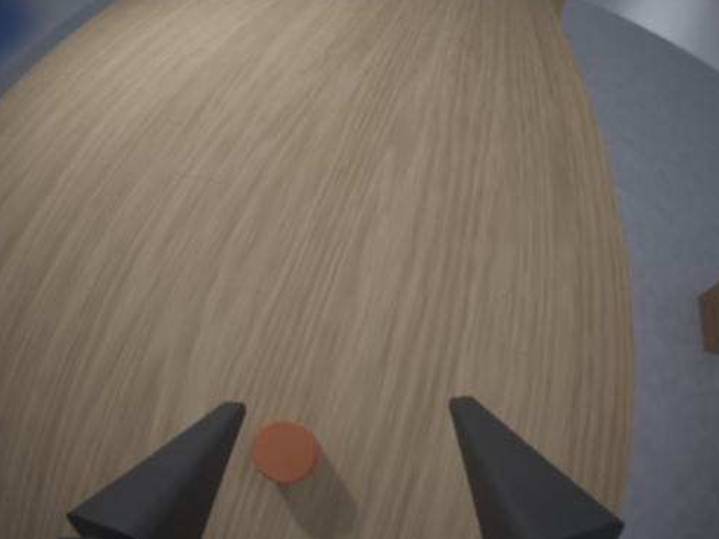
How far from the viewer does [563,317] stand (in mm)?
200

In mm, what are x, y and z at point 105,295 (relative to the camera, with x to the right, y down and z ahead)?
(-168, 17, 202)

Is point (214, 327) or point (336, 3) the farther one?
point (336, 3)

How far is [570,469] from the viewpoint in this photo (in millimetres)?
157

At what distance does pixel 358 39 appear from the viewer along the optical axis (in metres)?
0.349

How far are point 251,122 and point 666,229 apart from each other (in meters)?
1.776

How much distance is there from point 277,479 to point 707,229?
215.7 cm

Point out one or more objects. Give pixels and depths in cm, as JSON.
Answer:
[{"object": "cylinder", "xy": [285, 452], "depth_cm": 14.6}]

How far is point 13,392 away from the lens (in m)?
0.165

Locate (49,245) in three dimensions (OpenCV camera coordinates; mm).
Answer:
(-248, -19, 221)

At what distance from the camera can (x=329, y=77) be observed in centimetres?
30.9

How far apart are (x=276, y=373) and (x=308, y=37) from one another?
355 millimetres

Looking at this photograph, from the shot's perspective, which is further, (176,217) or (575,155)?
(575,155)

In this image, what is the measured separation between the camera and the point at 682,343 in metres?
1.000

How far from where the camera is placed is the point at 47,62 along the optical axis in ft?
1.297

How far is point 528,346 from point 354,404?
102 mm

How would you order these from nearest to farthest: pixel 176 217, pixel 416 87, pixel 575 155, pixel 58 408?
1. pixel 58 408
2. pixel 176 217
3. pixel 575 155
4. pixel 416 87

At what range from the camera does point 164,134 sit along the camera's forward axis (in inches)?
10.79
